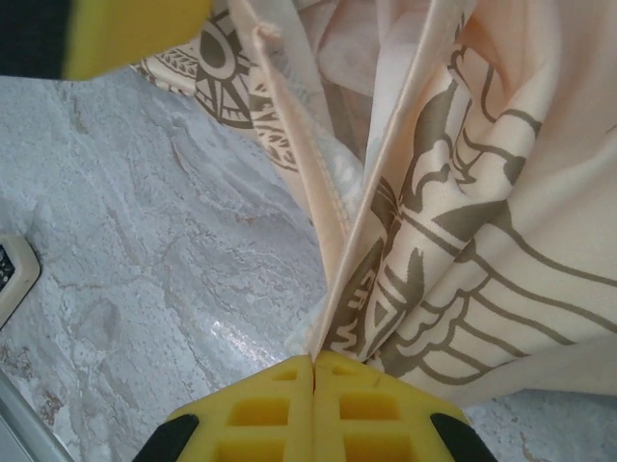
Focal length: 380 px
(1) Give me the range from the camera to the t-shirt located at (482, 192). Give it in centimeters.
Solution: Approx. 9 cm
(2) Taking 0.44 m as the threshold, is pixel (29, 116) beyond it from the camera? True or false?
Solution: False
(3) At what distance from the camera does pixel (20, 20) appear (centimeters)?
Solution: Approx. 7 cm
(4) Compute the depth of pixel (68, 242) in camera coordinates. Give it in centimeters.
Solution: Approx. 24 cm
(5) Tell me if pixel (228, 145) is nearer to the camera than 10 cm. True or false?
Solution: False
